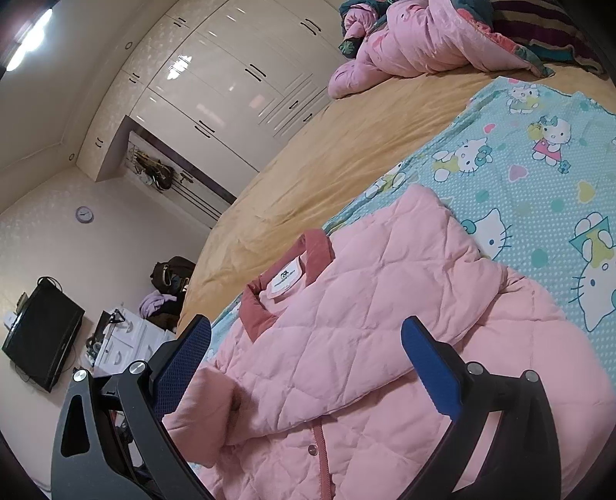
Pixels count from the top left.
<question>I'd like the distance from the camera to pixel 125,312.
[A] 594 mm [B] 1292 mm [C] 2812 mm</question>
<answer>[B] 1292 mm</answer>
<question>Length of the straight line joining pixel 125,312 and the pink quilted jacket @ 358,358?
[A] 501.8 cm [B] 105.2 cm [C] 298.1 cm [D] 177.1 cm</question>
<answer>[D] 177.1 cm</answer>
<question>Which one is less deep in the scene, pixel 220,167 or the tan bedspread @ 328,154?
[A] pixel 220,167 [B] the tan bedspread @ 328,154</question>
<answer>[B] the tan bedspread @ 328,154</answer>
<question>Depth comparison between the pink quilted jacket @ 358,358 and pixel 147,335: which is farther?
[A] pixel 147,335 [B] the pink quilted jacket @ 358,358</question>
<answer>[A] pixel 147,335</answer>
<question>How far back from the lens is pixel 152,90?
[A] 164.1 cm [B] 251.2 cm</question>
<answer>[A] 164.1 cm</answer>
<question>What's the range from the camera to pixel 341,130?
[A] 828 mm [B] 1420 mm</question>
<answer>[A] 828 mm</answer>
